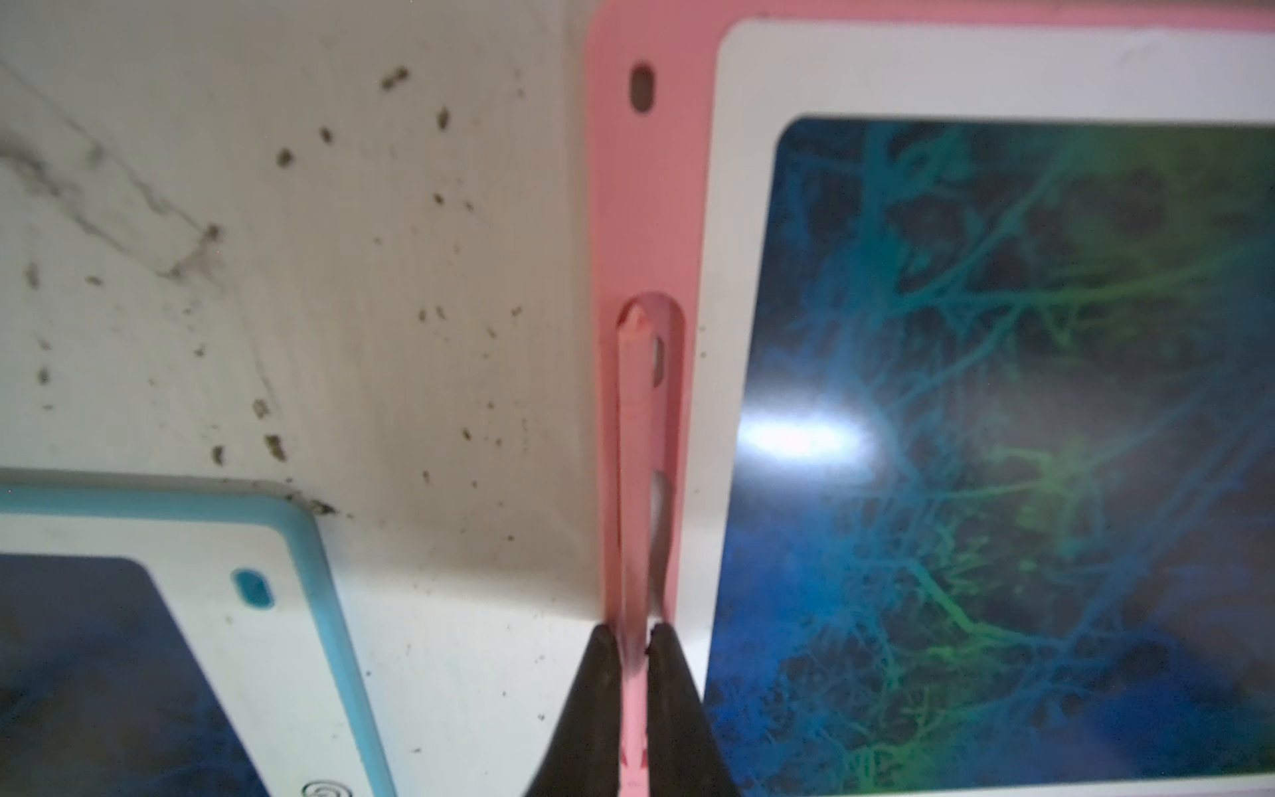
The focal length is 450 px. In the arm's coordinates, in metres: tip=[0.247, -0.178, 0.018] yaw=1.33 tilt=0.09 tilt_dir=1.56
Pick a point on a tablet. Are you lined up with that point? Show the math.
Tablet: pixel (179, 668)
Going straight down, the gripper lands at: (635, 631)
Error right in the image ≈ -0.100 m
Error up in the image ≈ -0.005 m
Image right, in the arm's axes = (cos(yaw), sin(yaw)) = (cos(1.33), sin(1.33)) = (0.238, 0.971)
Image up, in the arm's axes = (-sin(yaw), cos(yaw)) = (-0.971, 0.238)
Move = error right × image right + error up × image up = -0.100 × (0.238, 0.971) + (-0.005) × (-0.971, 0.238) = (-0.019, -0.098) m
Target = tip + move = (0.247, -0.178) + (-0.019, -0.098) = (0.228, -0.276) m
Length of the move = √((-0.019)² + (-0.098)²) = 0.100 m
Lined up (within 0.02 m)? 0.100 ≥ 0.02, so no
